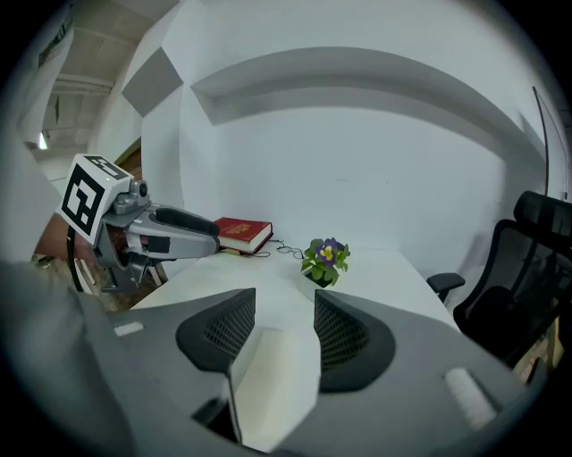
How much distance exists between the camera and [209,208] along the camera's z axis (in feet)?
1.842

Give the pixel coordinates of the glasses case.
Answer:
(267, 376)

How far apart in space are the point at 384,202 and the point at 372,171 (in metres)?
0.123

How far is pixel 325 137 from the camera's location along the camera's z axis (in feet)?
1.371

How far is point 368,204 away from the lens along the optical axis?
1.492 ft

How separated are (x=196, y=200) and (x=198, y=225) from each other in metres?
0.403

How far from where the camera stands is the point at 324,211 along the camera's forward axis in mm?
507

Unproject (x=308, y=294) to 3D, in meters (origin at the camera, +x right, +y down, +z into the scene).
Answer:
(0.056, 0.160, 0.295)

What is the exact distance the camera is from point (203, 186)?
51.7cm

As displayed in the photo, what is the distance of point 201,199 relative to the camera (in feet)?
1.686

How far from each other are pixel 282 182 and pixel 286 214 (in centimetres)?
13.0

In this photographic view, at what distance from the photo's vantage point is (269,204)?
21.81 inches

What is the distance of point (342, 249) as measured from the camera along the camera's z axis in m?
0.258

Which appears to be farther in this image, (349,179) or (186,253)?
(349,179)

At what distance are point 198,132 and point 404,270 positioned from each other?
0.938 m

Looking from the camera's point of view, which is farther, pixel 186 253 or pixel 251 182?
pixel 251 182

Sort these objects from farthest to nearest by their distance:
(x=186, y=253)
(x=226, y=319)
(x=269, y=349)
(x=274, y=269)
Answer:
1. (x=274, y=269)
2. (x=269, y=349)
3. (x=186, y=253)
4. (x=226, y=319)

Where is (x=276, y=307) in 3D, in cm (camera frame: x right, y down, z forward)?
(-1.9, 18.5, 27.9)
